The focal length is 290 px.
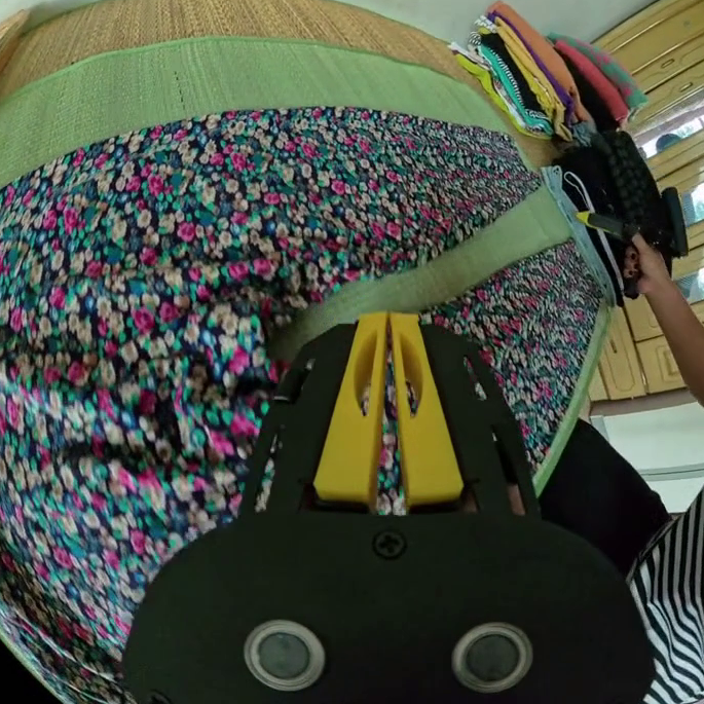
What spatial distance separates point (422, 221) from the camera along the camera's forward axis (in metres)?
0.288

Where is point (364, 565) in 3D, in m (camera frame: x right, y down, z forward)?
(0.001, 0.040, 0.047)

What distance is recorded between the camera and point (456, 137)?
375 millimetres

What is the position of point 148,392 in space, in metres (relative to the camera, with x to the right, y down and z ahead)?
(-0.132, 0.028, 0.163)

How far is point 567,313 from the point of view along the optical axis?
384mm

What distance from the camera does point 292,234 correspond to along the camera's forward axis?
0.745 feet

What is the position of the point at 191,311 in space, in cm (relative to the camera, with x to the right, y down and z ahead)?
(-11.1, -2.5, 18.5)

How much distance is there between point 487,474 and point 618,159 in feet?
2.285

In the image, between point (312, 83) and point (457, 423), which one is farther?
point (312, 83)

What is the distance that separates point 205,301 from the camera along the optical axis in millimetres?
190

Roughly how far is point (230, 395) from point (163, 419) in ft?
0.157

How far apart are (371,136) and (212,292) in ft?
0.882

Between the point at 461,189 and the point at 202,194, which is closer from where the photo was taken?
the point at 202,194

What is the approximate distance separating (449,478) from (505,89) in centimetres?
83.9

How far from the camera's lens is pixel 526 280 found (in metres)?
0.352

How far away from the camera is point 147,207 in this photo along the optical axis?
0.593 feet

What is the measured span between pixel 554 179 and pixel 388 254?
0.537 meters

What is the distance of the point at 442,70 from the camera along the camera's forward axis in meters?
0.455

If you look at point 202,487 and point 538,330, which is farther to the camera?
point 538,330

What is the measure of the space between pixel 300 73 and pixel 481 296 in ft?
1.236

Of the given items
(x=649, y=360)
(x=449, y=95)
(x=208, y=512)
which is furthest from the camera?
(x=649, y=360)

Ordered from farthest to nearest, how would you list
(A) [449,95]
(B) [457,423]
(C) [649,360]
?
(C) [649,360] > (A) [449,95] > (B) [457,423]

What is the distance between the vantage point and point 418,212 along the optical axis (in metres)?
0.291
